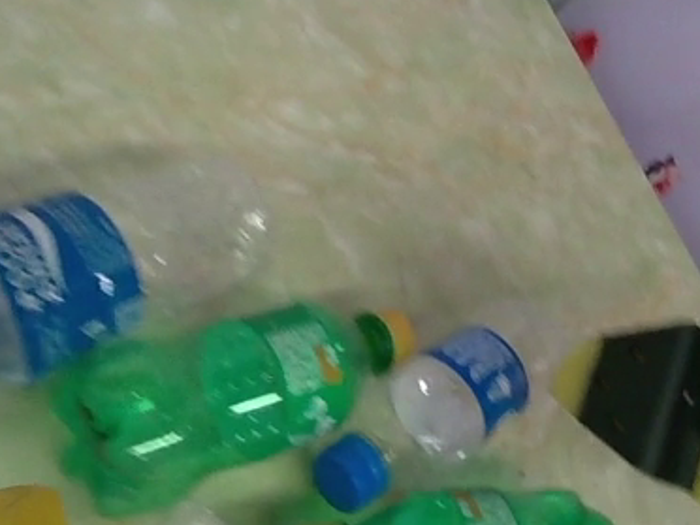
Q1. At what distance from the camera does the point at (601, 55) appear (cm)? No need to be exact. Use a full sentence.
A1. The distance between the lens and the point at (601, 55) is 80 centimetres.

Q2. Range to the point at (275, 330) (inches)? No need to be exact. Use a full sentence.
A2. The camera sees the point at (275, 330) at a depth of 12 inches.

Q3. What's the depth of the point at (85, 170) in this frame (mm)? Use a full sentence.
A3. In this image, the depth of the point at (85, 170) is roughly 362 millimetres.

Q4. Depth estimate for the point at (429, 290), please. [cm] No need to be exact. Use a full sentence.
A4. The point at (429, 290) appears at a camera distance of 45 centimetres.

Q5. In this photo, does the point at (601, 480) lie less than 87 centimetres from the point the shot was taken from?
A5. Yes.

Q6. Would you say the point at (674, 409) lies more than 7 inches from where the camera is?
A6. Yes.

